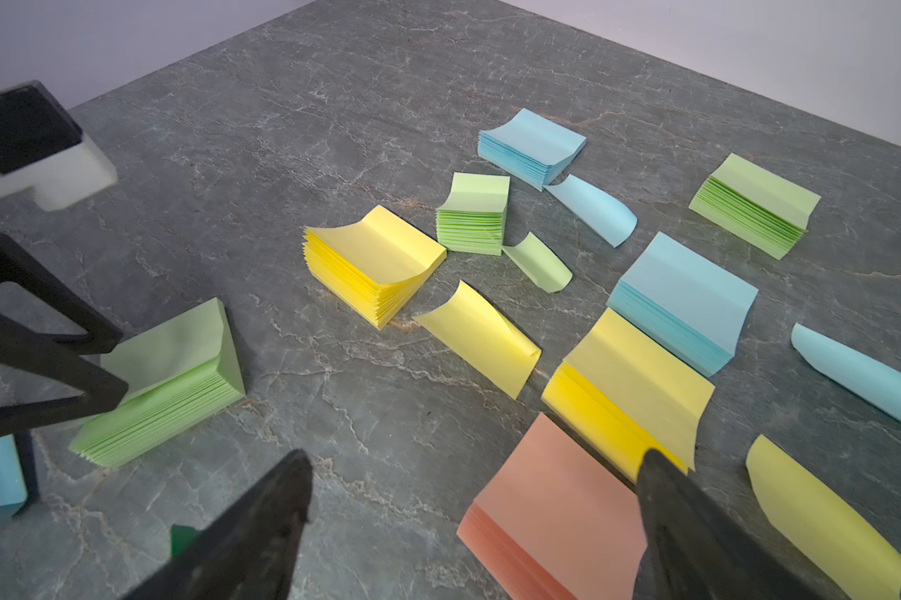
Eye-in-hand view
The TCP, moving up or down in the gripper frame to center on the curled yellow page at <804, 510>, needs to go 0.113m down.
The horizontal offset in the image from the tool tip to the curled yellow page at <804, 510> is 0.179m right.
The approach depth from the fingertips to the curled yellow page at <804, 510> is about 0.062m.
